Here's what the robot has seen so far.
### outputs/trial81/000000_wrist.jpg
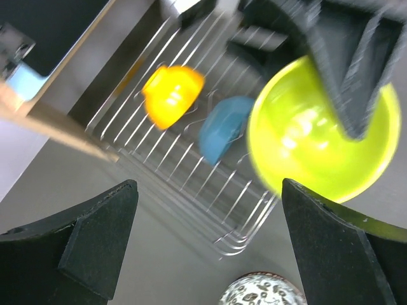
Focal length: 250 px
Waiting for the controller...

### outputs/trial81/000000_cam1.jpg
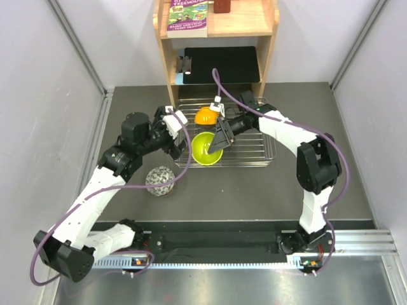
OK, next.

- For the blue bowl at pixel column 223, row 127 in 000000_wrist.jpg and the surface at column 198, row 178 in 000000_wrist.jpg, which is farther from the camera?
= surface at column 198, row 178 in 000000_wrist.jpg
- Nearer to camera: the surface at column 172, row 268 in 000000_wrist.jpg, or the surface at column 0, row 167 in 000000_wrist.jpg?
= surface at column 172, row 268 in 000000_wrist.jpg
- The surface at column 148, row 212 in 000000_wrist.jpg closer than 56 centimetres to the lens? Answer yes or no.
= yes
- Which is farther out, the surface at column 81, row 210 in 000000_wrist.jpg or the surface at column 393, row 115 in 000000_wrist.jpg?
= surface at column 393, row 115 in 000000_wrist.jpg
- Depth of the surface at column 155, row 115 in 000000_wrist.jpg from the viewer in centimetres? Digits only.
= 38.3
